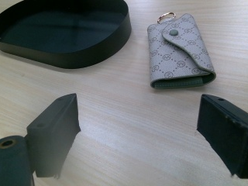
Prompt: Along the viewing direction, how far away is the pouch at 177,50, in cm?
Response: 18.7 centimetres

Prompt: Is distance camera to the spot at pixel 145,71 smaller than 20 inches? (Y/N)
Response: Y

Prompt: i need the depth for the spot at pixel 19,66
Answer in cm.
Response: 27.1 centimetres

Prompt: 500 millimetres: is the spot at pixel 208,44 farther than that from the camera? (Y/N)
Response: N

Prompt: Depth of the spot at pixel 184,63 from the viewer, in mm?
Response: 177 millimetres

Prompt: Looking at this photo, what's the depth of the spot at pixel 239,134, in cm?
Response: 6.6 centimetres

